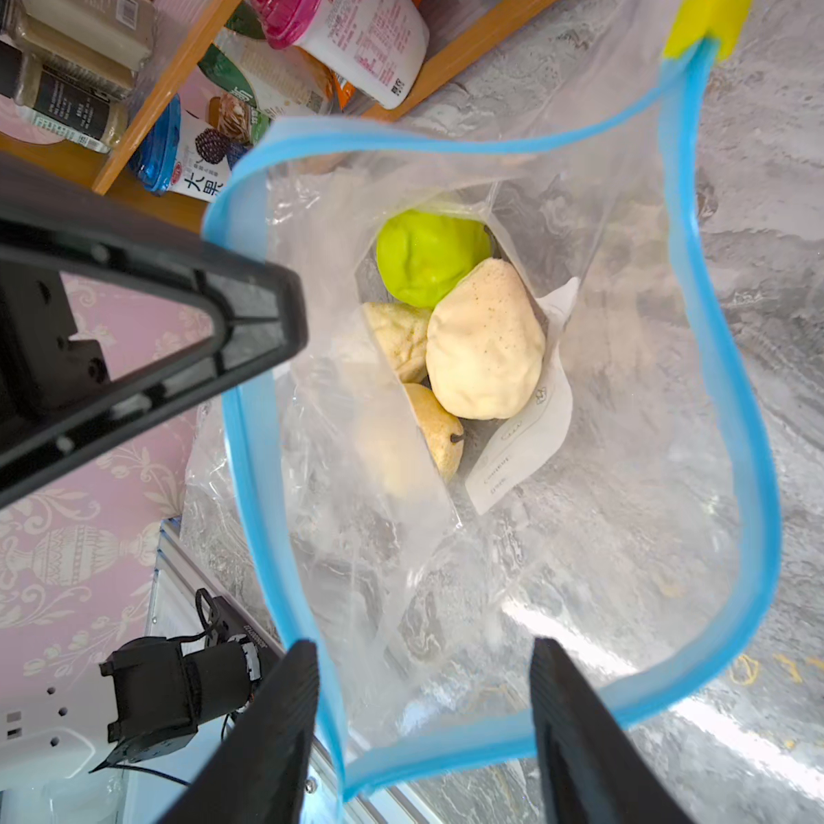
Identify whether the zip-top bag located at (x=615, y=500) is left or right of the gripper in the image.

right

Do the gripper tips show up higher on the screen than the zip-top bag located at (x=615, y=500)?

no

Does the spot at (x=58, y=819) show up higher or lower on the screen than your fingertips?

lower

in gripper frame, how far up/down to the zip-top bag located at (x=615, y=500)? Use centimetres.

down: 7.5 centimetres

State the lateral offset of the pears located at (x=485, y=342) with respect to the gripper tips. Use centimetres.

right: 3.4 centimetres

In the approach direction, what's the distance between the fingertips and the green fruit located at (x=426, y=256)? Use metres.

0.232 metres

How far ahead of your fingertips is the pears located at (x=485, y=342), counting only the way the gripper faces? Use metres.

0.180 metres

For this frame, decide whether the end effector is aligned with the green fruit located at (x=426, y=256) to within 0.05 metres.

yes

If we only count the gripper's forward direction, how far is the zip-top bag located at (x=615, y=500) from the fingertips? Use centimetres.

15.1 centimetres

